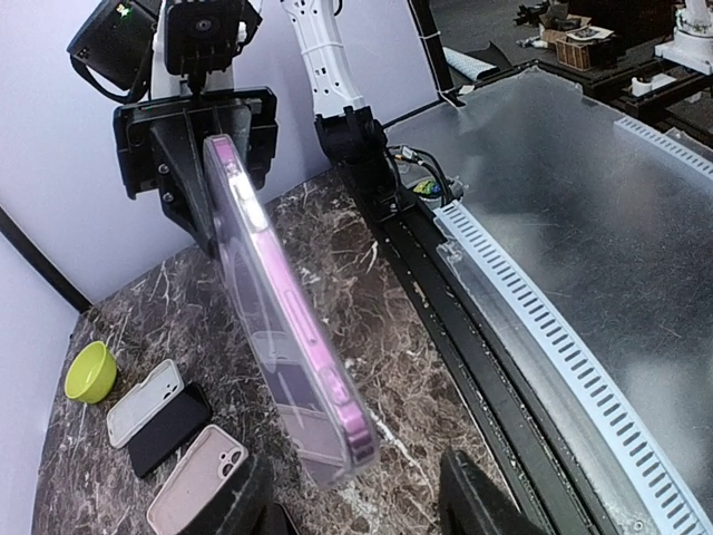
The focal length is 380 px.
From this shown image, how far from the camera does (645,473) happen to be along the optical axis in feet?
0.69

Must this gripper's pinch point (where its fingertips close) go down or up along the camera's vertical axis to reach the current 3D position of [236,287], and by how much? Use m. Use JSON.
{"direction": "up", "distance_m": 0.046}

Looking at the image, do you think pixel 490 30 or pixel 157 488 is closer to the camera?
pixel 157 488

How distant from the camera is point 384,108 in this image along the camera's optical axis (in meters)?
0.76

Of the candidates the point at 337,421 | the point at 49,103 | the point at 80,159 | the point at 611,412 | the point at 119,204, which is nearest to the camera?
the point at 337,421

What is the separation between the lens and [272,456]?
0.36m

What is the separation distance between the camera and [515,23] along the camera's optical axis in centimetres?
327.0

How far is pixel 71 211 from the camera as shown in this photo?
2.300ft

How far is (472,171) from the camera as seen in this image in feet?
1.82

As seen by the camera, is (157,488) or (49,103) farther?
(49,103)

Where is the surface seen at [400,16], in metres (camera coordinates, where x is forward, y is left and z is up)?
(0.637, -0.105, 0.498)

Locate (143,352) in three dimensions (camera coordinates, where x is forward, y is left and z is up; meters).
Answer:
(0.566, 0.340, -0.140)

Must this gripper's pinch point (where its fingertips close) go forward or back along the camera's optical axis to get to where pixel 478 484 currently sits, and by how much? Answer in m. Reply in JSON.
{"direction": "back", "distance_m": 0.022}

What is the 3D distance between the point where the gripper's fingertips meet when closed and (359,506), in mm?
254

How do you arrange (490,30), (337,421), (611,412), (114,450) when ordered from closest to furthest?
1. (337,421)
2. (611,412)
3. (114,450)
4. (490,30)

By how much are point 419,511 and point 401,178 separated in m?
0.48

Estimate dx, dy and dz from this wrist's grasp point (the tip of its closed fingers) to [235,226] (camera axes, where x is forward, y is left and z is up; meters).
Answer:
(0.040, 0.042, 0.069)

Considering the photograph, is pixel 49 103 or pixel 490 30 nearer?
pixel 49 103

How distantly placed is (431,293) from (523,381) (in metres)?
0.15

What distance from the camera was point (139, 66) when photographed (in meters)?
0.21

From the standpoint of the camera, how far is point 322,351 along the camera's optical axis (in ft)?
0.33

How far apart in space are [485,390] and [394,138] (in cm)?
53.6

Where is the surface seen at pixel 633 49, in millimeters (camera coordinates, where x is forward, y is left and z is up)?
(2194, -2389, 1829)

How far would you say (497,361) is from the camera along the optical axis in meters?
0.34

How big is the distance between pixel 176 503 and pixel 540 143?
71.5 cm

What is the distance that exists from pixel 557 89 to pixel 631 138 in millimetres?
236

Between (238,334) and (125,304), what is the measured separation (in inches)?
14.61
